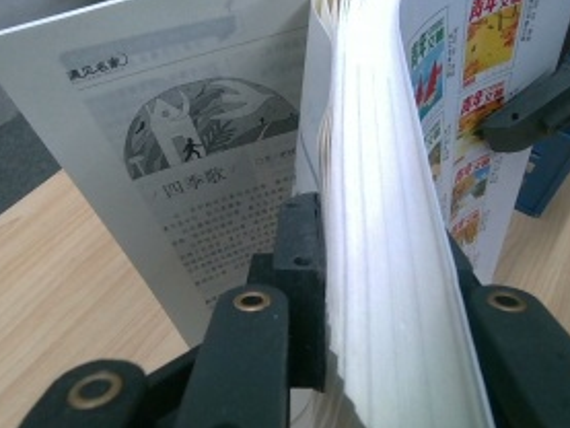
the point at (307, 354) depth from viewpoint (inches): 3.0
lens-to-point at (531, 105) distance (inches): 6.6
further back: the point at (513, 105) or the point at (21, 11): point at (21, 11)
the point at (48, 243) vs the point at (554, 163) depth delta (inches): 2.0
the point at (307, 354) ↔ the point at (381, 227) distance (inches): 1.0
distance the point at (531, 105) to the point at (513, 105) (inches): 0.3
